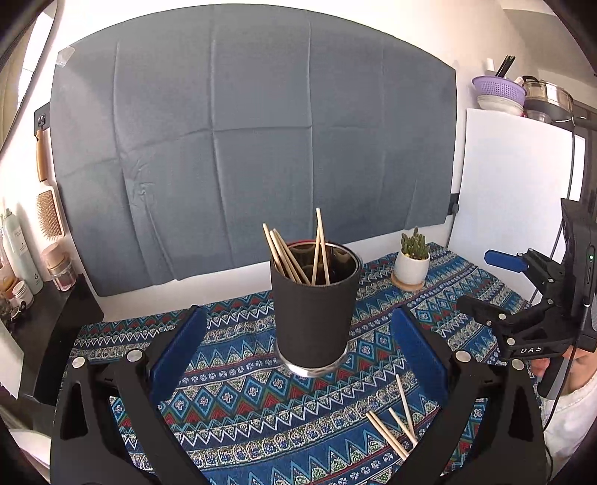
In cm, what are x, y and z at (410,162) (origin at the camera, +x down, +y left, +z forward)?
(-23.4, -33.2, 58.9)

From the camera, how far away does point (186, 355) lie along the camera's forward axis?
8.3 centimetres

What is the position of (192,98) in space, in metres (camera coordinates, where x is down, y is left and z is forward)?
(-0.268, 0.195, 0.334)

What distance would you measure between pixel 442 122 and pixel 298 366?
0.799 metres

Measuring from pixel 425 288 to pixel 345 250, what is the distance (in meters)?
0.290

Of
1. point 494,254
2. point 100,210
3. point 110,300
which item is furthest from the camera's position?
point 110,300

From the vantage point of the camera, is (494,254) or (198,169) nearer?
(494,254)

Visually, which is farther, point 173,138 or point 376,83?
point 376,83

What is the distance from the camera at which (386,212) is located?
63.2 cm

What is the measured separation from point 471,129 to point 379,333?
0.814m

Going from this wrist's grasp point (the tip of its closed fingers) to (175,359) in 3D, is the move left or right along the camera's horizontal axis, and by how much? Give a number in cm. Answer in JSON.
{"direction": "left", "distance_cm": 4.8}

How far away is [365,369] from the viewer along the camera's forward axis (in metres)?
0.292

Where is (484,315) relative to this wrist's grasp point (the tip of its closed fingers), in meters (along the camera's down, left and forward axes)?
(0.025, -0.154, 0.005)

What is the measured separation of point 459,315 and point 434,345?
16.29 inches

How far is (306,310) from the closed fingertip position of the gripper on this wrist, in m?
0.113

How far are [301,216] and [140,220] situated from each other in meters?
0.356

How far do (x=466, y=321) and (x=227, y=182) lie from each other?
55.2 cm

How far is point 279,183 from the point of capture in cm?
47.3

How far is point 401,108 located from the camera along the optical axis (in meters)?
0.502

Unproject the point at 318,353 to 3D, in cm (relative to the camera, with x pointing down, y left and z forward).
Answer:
(14.3, -2.8, 27.3)

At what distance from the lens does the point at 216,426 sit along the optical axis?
0.207 metres

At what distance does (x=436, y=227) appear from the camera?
767 millimetres

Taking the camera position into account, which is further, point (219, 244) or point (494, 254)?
point (219, 244)

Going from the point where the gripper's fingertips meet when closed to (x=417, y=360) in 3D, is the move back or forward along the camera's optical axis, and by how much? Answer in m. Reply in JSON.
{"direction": "back", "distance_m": 0.052}

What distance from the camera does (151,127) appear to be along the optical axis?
326 mm

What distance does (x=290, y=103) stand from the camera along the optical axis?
0.408 m

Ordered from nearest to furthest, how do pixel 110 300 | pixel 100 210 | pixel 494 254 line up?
pixel 494 254
pixel 100 210
pixel 110 300
